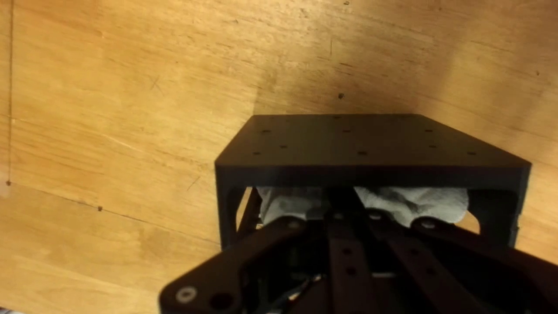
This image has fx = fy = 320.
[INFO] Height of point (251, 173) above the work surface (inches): 5.5
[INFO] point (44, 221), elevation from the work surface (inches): 0.0
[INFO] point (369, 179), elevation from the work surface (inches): 5.4
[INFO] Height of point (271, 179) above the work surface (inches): 5.5
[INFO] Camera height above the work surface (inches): 10.4
